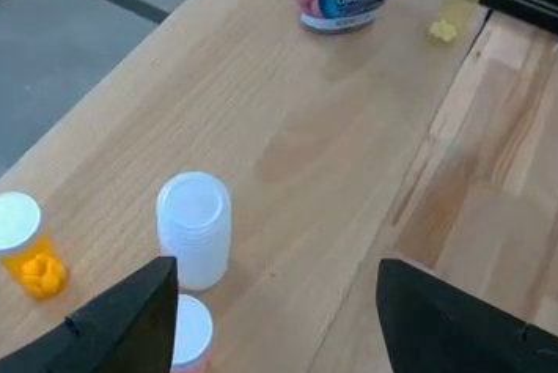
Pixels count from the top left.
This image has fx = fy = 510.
1. Straight-line check: does the pink bottle at column 187, row 343 lie more than 7 in from the fingertips?
no
2. Direction check: does moving the pink bottle at column 187, row 343 to the orange bottle at column 21, row 241 mean going left or right in the image?
left
3. Is the gripper on the left-hand side of the white bottle at column 192, row 227?
no
